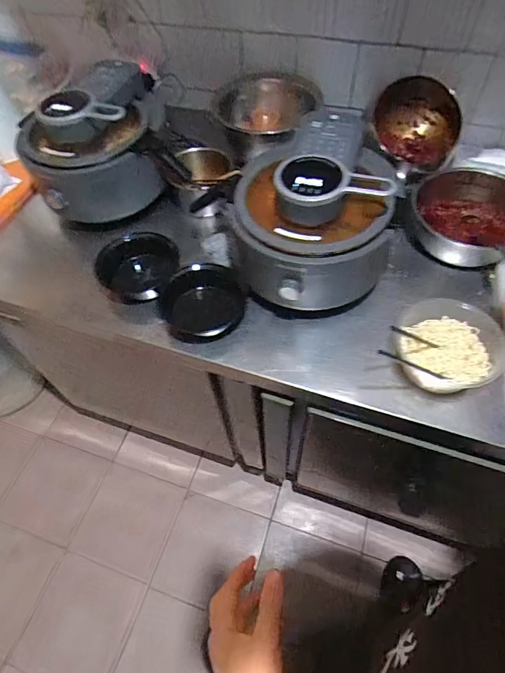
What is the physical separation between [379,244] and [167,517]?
3.782 feet

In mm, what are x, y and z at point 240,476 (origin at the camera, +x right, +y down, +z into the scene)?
(-42, 509, 1445)

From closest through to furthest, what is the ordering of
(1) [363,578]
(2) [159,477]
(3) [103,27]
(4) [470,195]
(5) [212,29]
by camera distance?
(4) [470,195]
(5) [212,29]
(3) [103,27]
(1) [363,578]
(2) [159,477]

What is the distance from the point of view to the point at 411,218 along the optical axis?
2.955 feet

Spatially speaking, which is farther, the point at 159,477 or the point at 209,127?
the point at 159,477

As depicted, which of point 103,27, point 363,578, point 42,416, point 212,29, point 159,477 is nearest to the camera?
point 212,29

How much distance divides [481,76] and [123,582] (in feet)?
5.585

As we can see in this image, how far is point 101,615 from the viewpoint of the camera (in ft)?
3.926

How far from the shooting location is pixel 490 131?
105.0 cm

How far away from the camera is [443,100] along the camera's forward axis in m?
0.964

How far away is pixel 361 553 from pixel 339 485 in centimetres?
26.6

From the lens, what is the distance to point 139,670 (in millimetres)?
1129

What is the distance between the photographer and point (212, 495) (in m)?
1.411

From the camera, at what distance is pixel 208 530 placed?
52.76 inches

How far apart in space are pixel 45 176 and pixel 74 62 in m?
0.586

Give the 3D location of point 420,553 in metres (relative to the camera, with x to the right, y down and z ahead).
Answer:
(0.530, 0.687, 1.257)

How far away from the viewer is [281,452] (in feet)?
3.911

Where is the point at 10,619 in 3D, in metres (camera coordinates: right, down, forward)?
(-0.739, 0.866, 1.217)

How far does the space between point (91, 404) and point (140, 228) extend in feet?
2.189

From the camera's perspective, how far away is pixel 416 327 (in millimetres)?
699

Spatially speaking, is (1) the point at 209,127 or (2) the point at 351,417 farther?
(1) the point at 209,127

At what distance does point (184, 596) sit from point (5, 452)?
2.898ft

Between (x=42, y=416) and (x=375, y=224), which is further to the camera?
(x=42, y=416)
